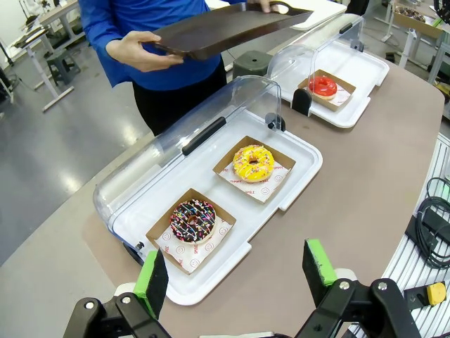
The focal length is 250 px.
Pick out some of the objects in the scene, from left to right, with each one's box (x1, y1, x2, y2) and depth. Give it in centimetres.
- gray stool: [46, 50, 81, 86], 259.8 cm
- clear plastic cover: [94, 76, 282, 246], 47.7 cm
- white plastic tray: [110, 111, 322, 306], 54.9 cm
- cardboard box: [146, 188, 236, 274], 51.8 cm
- chocolate sprinkle donut: [170, 199, 216, 243], 49.5 cm
- cardboard box: [213, 136, 295, 203], 56.9 cm
- yellow donut: [233, 145, 274, 182], 57.5 cm
- gray stool: [233, 51, 272, 79], 176.3 cm
- clear plastic cover: [267, 14, 364, 101], 59.3 cm
- white plastic tray: [271, 42, 390, 128], 76.6 cm
- cardboard box: [298, 69, 356, 111], 70.0 cm
- red donut: [309, 76, 338, 100], 68.6 cm
- black cable: [416, 177, 450, 269], 51.8 cm

